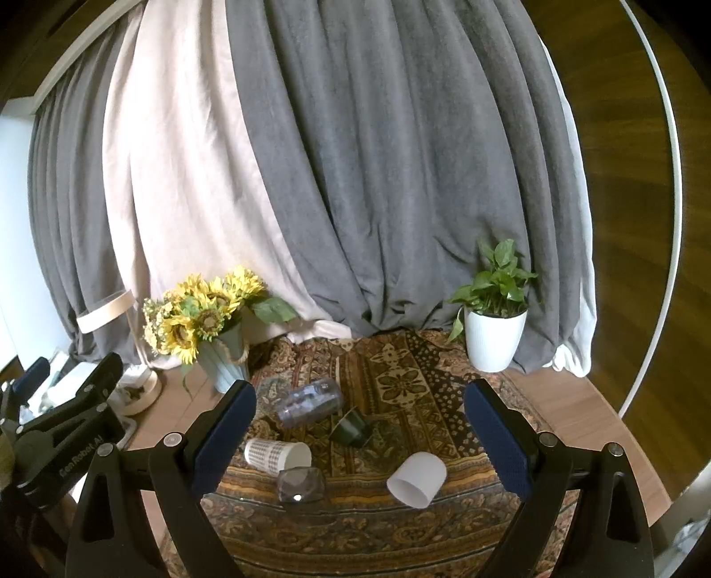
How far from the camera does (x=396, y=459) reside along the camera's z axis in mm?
391

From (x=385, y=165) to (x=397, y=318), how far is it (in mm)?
370

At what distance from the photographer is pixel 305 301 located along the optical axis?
67.4cm

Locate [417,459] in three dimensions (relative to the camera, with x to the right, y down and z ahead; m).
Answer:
(0.081, 0.211, 0.326)

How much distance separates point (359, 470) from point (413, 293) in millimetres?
364

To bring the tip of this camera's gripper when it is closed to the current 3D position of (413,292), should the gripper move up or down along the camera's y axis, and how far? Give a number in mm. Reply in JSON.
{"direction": "up", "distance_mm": 63}

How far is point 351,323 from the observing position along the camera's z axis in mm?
718

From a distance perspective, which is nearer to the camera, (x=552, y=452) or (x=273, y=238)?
(x=552, y=452)

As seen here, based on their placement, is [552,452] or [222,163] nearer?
[552,452]

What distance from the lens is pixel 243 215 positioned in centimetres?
53.6

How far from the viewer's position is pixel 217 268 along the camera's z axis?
0.603m

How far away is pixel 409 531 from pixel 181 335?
1.656 feet

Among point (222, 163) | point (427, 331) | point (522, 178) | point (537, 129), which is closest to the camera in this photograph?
point (537, 129)

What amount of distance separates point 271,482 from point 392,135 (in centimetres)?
63.9

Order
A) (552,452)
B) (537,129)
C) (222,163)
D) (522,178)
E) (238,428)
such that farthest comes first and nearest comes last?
(222,163) → (522,178) → (537,129) → (238,428) → (552,452)

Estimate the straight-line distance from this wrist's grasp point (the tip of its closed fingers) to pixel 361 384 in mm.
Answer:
467

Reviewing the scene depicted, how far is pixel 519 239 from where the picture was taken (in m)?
0.472

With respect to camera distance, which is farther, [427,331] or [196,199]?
[427,331]

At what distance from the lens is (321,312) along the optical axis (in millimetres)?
721

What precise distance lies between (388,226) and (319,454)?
460mm

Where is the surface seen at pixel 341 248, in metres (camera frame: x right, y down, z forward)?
(-0.036, -0.120, 0.574)

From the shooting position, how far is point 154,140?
42.5cm

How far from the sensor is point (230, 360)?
53.5 centimetres

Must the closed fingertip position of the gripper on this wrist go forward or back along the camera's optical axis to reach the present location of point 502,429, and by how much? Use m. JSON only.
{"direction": "back", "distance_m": 0.056}

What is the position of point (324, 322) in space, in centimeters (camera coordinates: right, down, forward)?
(-9.1, 4.5, 72.4)

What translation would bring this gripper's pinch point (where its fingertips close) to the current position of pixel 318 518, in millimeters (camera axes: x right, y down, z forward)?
(-58, 267, 171)

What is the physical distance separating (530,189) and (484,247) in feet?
0.569
